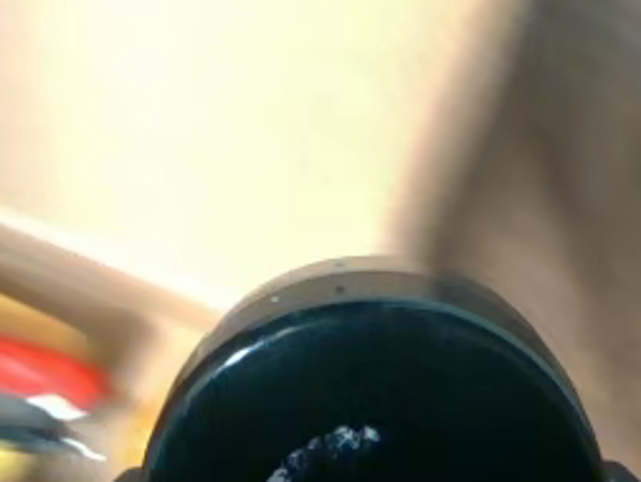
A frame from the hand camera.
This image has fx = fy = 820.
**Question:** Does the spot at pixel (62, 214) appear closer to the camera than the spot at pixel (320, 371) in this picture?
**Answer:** No

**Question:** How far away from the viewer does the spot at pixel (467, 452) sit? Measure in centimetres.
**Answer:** That's 7.7 centimetres.

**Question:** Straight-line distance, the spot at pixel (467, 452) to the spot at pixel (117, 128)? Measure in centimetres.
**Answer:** Best guess: 16.3 centimetres.

